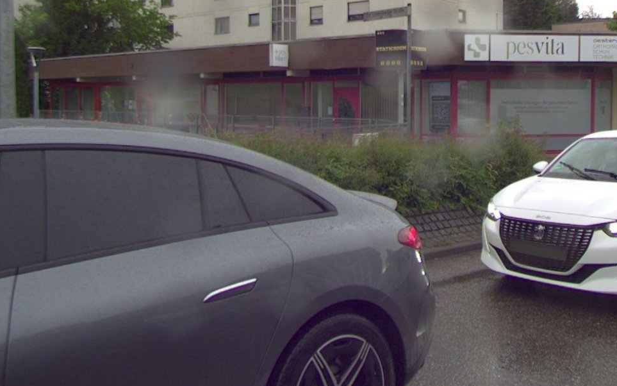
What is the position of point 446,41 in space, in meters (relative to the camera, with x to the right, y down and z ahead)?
(4.42, -4.60, 19.74)

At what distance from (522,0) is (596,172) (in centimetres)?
6450

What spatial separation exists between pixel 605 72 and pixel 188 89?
18.3 metres

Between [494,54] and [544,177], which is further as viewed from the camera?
[494,54]

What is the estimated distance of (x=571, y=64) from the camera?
2122cm

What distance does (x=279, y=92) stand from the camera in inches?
1046

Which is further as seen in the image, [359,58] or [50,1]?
[50,1]

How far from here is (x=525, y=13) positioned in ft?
219

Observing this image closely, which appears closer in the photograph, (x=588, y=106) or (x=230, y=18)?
(x=588, y=106)

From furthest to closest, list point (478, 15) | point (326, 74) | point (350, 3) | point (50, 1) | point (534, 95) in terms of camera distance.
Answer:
point (478, 15) > point (350, 3) > point (50, 1) > point (326, 74) > point (534, 95)

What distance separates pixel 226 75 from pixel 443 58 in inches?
455

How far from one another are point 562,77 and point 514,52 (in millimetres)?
2849

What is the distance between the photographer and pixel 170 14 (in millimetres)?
47498

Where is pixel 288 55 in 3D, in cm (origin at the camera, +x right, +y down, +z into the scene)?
(-75, -506, 2401)

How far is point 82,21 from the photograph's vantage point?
39.4 m

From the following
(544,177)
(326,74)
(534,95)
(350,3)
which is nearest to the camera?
(544,177)

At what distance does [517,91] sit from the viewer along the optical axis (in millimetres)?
21233

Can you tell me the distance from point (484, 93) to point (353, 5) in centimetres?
2246

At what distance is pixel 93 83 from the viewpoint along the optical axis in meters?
35.2

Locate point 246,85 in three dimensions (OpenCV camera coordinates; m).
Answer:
(-2.69, -4.53, 27.73)

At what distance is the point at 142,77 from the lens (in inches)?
1225

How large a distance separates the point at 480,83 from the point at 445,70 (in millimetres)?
1283

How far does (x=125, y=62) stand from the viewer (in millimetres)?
31084
